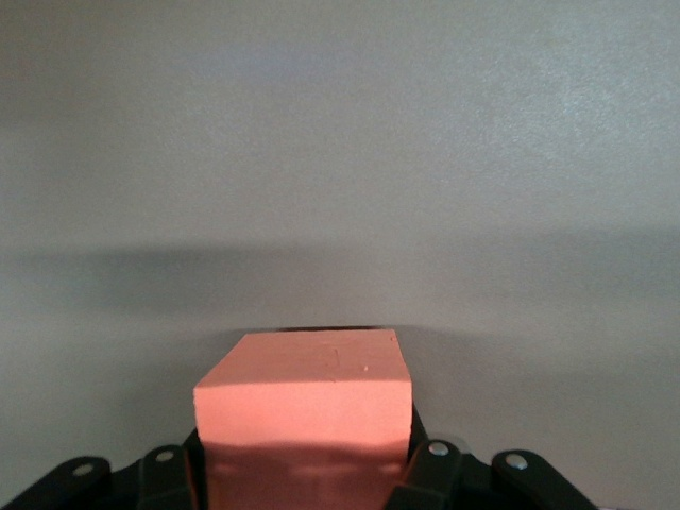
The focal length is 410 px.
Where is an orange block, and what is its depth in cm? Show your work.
Pixel: (303, 411)
Edge pixels: (197, 419), (410, 419)
Size in the image = 410 - 197 = 213 px
Physical size ~ 5.8 cm
Depth = focal length * physical size / size in the image = 410 * 5.8 / 213 = 11.2 cm
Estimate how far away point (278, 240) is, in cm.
18.4
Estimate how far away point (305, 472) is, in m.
0.11
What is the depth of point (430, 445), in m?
0.11
